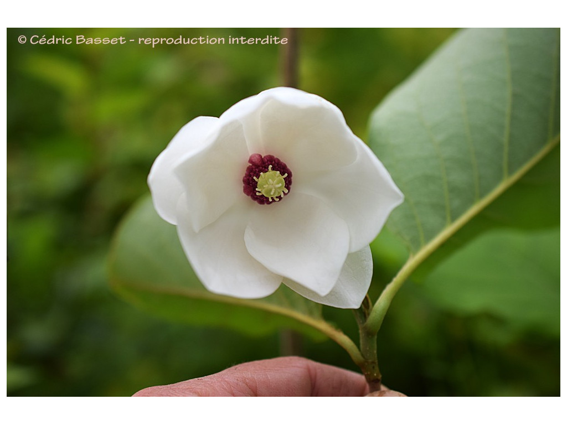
Q1. What would you say the width of the large green leaf at <473, 141> is? A rough figure will do. Use a full sentence.
A1. The large green leaf at <473, 141> measures 9 cm across.

Q2. Please work out how wide the dark red stamen ring at <261, 168> is. A rough figure will do. Use a full sentence.
A2. The real-world width of the dark red stamen ring at <261, 168> is close to 2 cm.

Q3. Check whether the width of the white magnolia flower at <270, 205> is under 20 cm. (Y/N)
A3. Y

Q4. For the white magnolia flower at <270, 205> and the large green leaf at <473, 141>, which is farther from the camera? Use a full sentence.
A4. Between the white magnolia flower at <270, 205> and the large green leaf at <473, 141>, the more distant from the lens is the large green leaf.

Q5. If you stretched a string from the white magnolia flower at <270, 205> straight to the large green leaf at <473, 141>, how long would it be? A rough figure will do. Reply in plain English.
A5. Straight-line distance, the white magnolia flower at <270, 205> to the large green leaf at <473, 141>: 11 cm.

